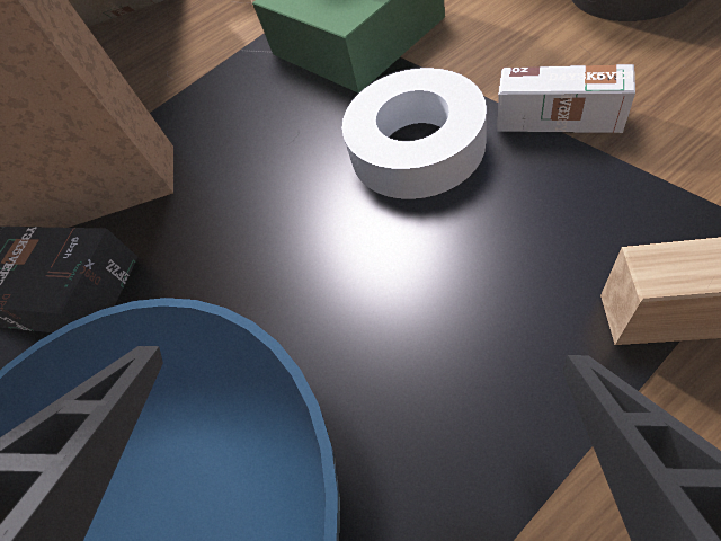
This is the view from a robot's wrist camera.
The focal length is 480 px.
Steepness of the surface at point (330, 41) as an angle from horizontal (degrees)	90 deg
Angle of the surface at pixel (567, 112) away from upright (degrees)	0 deg
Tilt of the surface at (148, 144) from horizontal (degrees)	90 deg
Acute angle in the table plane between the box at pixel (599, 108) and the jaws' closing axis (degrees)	13 deg
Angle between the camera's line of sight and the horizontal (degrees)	56 deg
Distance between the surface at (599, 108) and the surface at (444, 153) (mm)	67 mm
